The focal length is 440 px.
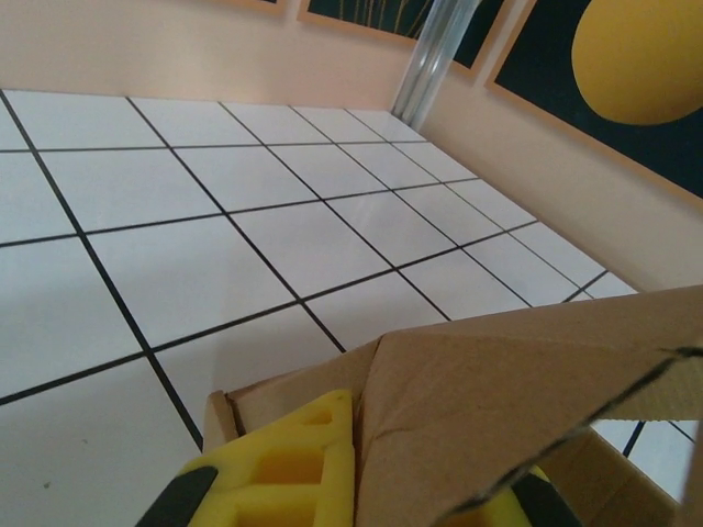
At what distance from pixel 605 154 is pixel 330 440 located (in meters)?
0.580

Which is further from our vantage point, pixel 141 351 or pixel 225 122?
pixel 225 122

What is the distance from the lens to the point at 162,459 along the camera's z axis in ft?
0.598

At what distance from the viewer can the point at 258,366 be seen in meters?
0.235

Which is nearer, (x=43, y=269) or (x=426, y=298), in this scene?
(x=43, y=269)

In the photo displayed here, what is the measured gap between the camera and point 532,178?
1.946 feet

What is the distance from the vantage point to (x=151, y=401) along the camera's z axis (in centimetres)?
20.0

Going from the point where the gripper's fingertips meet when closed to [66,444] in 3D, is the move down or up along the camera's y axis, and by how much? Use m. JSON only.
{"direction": "down", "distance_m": 0.038}

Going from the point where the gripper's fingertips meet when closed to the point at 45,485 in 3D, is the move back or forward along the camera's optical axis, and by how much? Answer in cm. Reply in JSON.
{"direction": "forward", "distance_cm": 6.8}

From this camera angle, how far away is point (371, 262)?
0.346 metres

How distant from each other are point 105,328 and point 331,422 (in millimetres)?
184

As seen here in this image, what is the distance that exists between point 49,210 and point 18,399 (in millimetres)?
135

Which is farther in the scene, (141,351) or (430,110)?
(430,110)

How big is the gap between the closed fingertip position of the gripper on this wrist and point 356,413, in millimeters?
7

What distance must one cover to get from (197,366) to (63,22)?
32.5 centimetres

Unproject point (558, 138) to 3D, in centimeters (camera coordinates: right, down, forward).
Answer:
(27.3, -16.6, 56.3)

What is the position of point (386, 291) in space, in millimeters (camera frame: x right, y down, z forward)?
(27, 19, 324)

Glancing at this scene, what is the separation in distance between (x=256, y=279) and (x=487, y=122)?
0.480m

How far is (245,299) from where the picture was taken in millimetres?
269

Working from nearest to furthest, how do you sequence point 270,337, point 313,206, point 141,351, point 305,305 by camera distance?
1. point 141,351
2. point 270,337
3. point 305,305
4. point 313,206

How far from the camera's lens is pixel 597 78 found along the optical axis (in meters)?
0.522

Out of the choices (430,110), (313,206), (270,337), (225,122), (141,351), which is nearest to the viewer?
(141,351)

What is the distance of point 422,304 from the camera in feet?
1.074

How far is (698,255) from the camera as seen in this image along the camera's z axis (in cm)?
48.1

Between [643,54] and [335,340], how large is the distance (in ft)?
1.629

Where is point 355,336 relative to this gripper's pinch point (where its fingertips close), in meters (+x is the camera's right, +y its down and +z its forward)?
(0.002, 0.011, 0.184)

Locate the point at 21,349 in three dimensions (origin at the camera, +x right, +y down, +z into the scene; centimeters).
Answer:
(-15.0, 3.8, 19.6)
